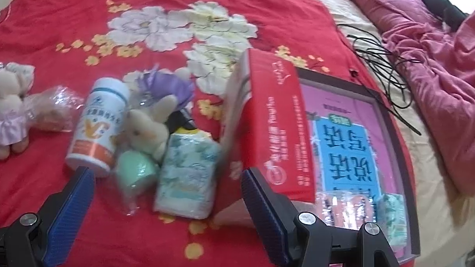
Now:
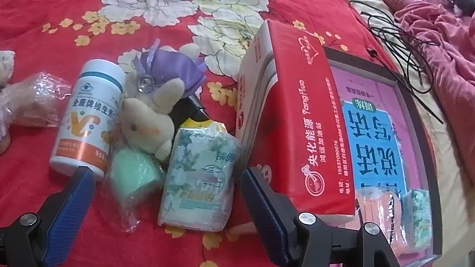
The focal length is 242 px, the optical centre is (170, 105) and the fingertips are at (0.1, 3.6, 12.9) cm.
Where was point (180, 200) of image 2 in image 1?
[171, 190]
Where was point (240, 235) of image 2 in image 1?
[222, 225]
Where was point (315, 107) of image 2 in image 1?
[281, 118]
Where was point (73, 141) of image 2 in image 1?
[87, 142]
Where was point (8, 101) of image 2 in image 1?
[30, 108]
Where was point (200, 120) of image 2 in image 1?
[190, 128]
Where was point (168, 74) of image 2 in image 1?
[164, 91]
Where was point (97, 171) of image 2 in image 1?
[105, 167]
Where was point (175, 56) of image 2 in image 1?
[170, 77]
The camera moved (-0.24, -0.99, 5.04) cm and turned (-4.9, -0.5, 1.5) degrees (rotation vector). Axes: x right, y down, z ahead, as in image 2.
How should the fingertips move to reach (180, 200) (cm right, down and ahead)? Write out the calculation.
In image 1: (171, 190)
Lens distortion: small
Without the rotation = (171, 190) rotated by (4.9, 0.5, -1.5) degrees = (175, 167)
Disparity in y = 167 - 200 = -33 px
Pixels from centre = 167 - 105 = 62 px
Depth = (focal length * move down - pixels from centre * move ahead) / disparity = (242 * (-0.99) - 62 * 5.04) / (-33) = (-239.58 - 312.48) / (-33) = -552.06 / (-33) = 16.7 cm
Right of the camera ~ 0.8 cm
Down from the camera ~ 6.9 cm
From the fingertips = (right, down, depth) - fingertips = (0.8, 6.9, 16.7) - (0.1, 3.6, 12.9) = (0.7, 3.3, 3.8) cm
Is that point where the fingertips would close? no
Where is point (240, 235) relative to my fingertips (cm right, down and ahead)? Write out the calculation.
In image 1: (222, 225)
Lens distortion: too large to triangulate
Depth by eye ~ 17.2 cm
Right of the camera ~ 5.7 cm
Down from the camera ~ 10.7 cm
From the fingertips = (right, down, depth) - fingertips = (5.7, 10.7, 17.2) - (0.1, 3.6, 12.9) = (5.6, 7.1, 4.3) cm
Is that point where the fingertips would close? no
